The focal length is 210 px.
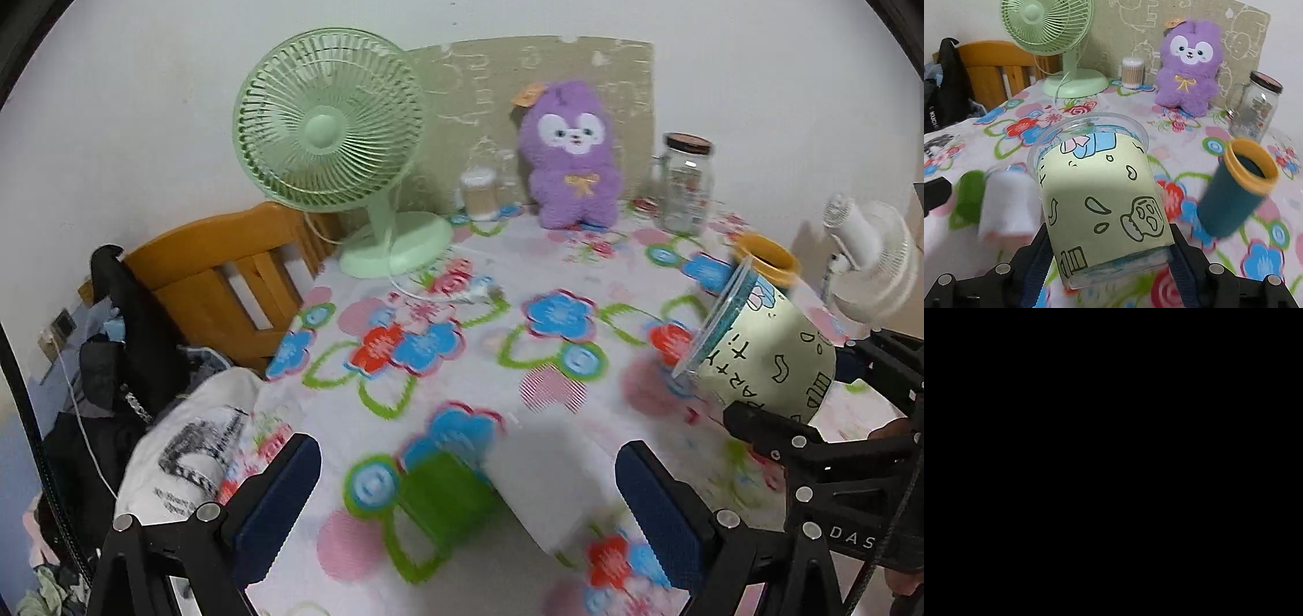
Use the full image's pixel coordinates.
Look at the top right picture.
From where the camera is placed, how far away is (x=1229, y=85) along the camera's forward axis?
45.2cm

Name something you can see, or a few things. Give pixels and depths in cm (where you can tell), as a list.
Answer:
- glass jar (1257,105)
- green fan (1049,20): 33.1 cm
- cotton swab tub (1133,71): 50.0 cm
- pale green cartoon sleeve (1104,204): 8.1 cm
- purple plush (1189,67): 38.7 cm

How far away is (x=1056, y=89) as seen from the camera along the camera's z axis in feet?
1.579

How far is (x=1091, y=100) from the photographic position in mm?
472

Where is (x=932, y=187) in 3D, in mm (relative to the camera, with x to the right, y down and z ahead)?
(-107, 16, 89)

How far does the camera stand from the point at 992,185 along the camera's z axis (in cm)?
18.8

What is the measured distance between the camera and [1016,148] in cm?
33.6

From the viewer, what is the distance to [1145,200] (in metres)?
0.088

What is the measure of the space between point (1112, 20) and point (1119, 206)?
1.808 feet

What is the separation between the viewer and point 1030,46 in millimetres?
391

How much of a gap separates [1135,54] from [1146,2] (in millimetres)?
153

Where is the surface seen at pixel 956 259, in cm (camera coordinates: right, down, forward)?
(-19.1, 12.3, 17.7)

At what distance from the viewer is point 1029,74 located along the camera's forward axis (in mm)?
694

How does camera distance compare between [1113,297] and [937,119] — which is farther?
[937,119]

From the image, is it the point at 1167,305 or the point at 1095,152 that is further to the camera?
the point at 1167,305

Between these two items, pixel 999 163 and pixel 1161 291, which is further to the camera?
pixel 999 163

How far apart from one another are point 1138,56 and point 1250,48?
0.292 meters

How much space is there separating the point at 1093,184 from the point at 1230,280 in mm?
68
